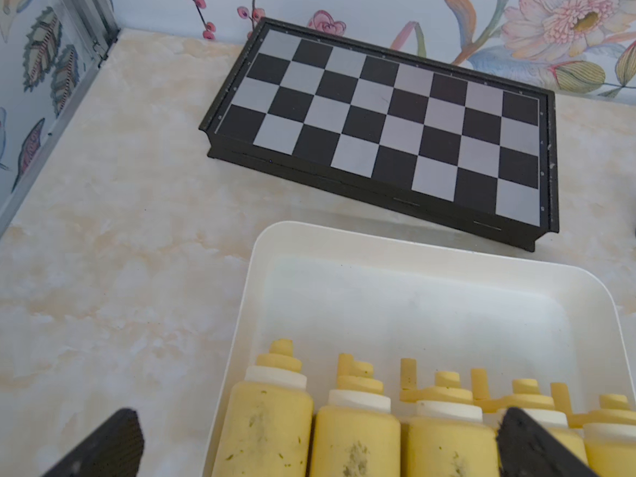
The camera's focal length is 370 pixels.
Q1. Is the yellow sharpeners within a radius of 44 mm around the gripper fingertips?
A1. nope

